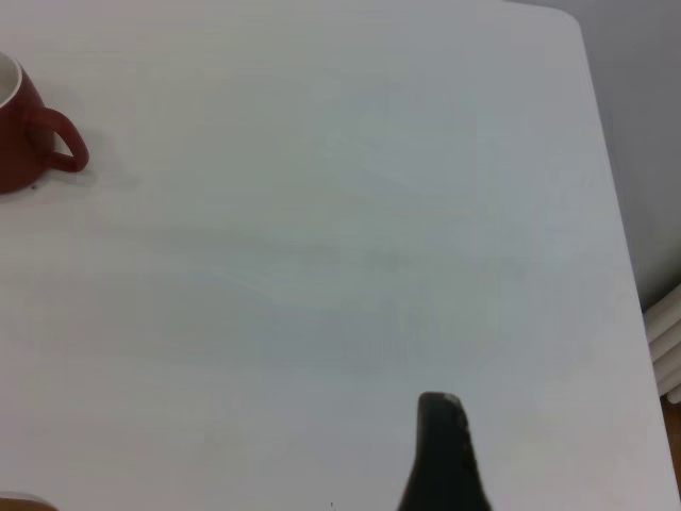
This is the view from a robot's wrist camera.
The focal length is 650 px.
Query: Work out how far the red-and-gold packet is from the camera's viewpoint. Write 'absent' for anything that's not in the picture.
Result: absent
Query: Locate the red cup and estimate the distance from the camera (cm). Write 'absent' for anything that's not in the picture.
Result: (26, 128), 48.9 cm
